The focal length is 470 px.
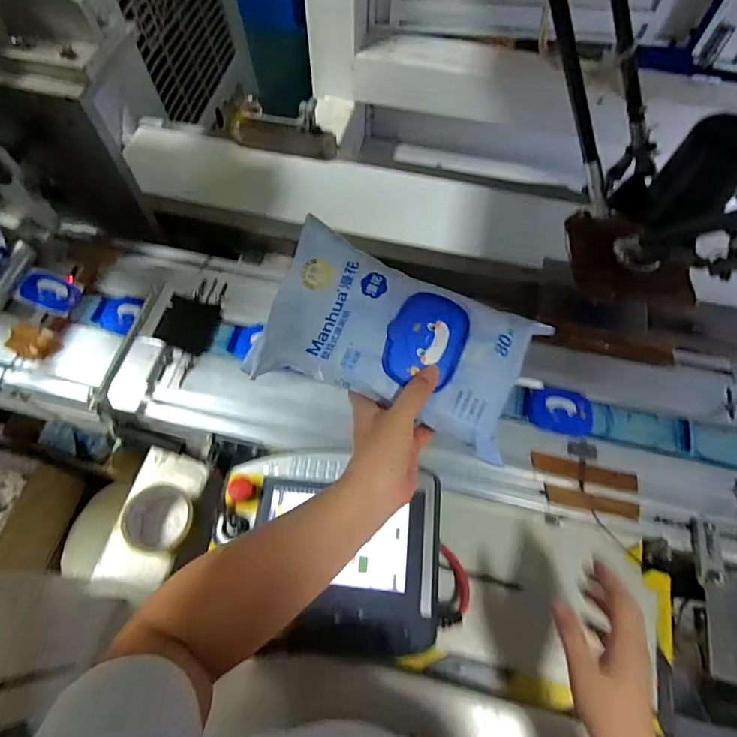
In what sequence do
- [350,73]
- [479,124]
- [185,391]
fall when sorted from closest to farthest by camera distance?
[185,391]
[350,73]
[479,124]

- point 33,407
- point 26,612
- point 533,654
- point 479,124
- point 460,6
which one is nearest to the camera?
point 26,612

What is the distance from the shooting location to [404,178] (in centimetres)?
81.5

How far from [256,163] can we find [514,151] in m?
0.594

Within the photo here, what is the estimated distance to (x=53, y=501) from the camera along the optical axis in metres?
1.087

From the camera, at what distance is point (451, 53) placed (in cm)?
90.0

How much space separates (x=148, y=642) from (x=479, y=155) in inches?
43.95

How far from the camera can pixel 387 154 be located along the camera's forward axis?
3.774 feet

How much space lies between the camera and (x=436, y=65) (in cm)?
92.0

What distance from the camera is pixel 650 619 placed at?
532 millimetres

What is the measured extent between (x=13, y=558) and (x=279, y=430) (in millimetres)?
831

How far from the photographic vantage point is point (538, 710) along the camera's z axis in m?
0.488

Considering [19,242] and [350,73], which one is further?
[350,73]

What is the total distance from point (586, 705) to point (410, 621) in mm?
160

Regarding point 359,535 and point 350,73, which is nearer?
point 359,535

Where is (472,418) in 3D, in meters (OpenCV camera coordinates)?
(0.087, 0.042, 0.392)

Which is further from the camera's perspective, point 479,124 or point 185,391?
point 479,124

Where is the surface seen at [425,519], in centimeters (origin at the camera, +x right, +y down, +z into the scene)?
(6.2, 16.5, 50.8)

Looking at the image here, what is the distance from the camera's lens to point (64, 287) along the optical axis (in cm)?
64.7

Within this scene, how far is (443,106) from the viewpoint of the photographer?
3.258ft

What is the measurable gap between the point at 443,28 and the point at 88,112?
25.62 inches

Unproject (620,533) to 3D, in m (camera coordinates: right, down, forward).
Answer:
(0.301, 0.197, 0.560)

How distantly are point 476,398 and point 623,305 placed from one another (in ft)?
1.163
